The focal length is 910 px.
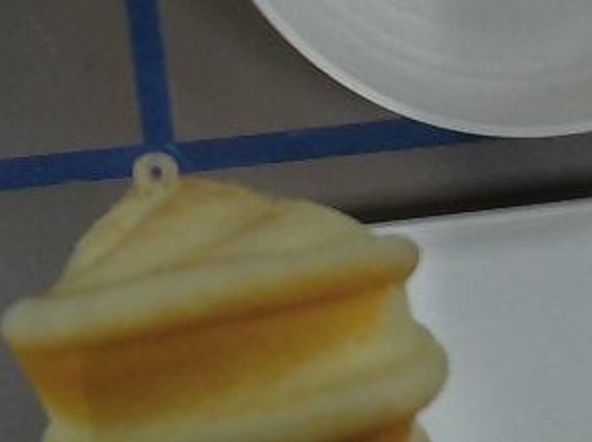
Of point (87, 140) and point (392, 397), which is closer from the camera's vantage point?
point (392, 397)

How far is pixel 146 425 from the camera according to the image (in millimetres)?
108

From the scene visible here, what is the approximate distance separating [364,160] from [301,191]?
0.022 meters

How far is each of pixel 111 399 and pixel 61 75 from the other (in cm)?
18.8

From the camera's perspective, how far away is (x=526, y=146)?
0.302 meters

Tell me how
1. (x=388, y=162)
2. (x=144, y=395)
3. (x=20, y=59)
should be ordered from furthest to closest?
(x=388, y=162) → (x=20, y=59) → (x=144, y=395)

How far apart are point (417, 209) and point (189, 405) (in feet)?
0.670

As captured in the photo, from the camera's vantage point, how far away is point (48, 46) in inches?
10.79

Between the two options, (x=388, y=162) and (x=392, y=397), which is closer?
(x=392, y=397)

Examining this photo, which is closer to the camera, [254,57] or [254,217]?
[254,217]

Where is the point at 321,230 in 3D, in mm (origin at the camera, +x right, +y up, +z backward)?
(3, -1, -116)

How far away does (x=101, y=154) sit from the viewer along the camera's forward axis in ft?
0.934

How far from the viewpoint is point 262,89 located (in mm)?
286

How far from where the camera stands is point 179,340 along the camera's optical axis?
10.7 cm

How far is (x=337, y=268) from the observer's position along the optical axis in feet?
0.369

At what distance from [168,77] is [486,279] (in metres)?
0.124

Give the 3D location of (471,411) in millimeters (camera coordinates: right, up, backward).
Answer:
(60, -66, -322)

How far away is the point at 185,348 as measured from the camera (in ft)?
0.350

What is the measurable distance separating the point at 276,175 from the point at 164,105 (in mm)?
42

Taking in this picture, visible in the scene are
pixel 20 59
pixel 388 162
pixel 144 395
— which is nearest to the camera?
pixel 144 395

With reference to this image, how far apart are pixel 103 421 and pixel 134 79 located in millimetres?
186

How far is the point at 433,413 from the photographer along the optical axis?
0.320 m

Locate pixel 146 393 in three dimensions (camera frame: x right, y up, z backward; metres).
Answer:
(-0.018, -0.021, -0.107)
